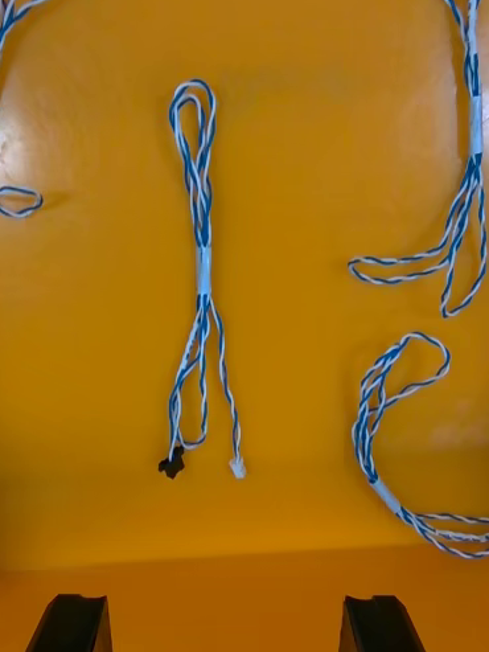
- Estimate the real-world distance between the point at (x=127, y=546) and the point at (x=333, y=163).
a) 19.1 cm
b) 9.3 cm
- a
- Say the depth of the point at (x=267, y=287).
a) 21.0 cm
b) 7.1 cm
c) 14.6 cm
d) 10.2 cm
- a
- Distance of the point at (x=128, y=353) from the lens?
a) 21.6 cm
b) 104.2 cm
c) 36.5 cm
d) 61.6 cm
- a
